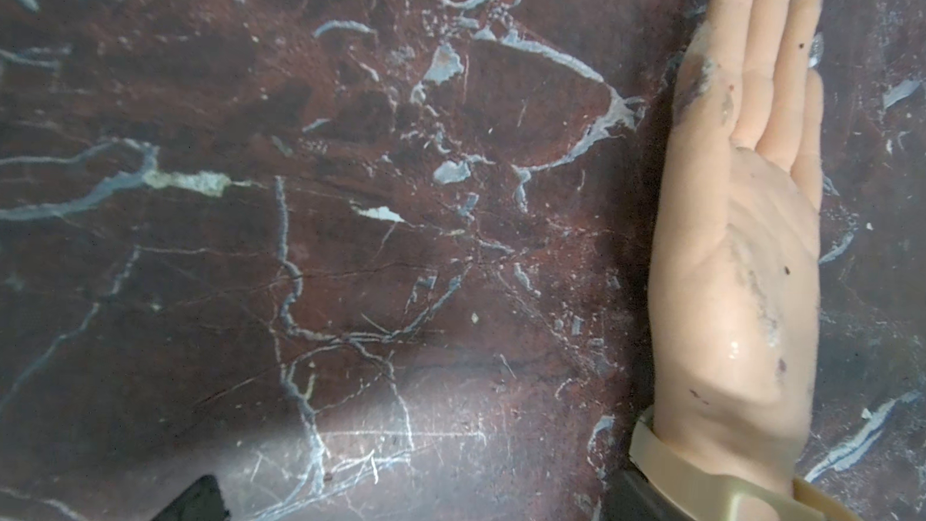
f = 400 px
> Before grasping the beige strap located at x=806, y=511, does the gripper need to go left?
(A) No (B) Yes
(A)
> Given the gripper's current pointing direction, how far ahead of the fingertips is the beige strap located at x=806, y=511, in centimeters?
0.6 cm.
